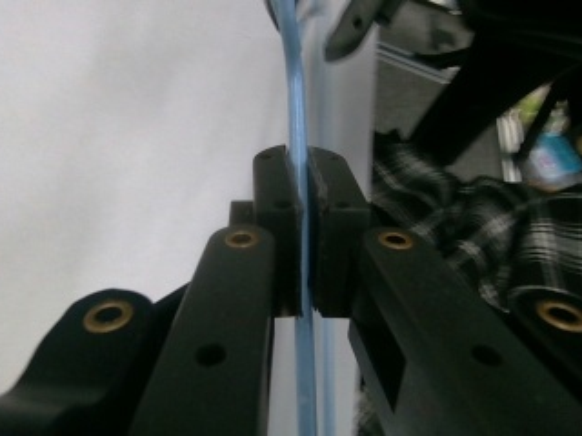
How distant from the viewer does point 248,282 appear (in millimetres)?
68

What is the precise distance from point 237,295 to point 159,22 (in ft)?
0.884

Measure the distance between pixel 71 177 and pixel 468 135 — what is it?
0.394 meters

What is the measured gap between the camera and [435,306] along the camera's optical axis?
6.4cm

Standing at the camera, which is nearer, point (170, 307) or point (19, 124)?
point (170, 307)

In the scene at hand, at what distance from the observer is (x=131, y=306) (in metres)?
0.065

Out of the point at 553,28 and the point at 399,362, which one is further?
the point at 553,28

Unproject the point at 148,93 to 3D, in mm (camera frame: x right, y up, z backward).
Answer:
(-91, 79, -247)

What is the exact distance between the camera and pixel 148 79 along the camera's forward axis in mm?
251

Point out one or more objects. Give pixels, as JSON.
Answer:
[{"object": "thin blue wire clothes hanger", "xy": [295, 82]}]

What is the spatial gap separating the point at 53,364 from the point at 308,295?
0.058 m

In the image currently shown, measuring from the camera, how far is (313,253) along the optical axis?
0.094 m

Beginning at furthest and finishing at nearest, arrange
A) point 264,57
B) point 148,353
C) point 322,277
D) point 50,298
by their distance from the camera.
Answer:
1. point 264,57
2. point 50,298
3. point 322,277
4. point 148,353

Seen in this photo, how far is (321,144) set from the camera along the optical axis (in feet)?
0.903

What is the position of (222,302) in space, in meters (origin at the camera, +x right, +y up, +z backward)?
(-0.011, -0.014, -0.063)

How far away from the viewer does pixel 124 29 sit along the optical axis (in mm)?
261

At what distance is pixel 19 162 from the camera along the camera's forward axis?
0.671 feet

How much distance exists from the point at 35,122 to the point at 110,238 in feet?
0.270
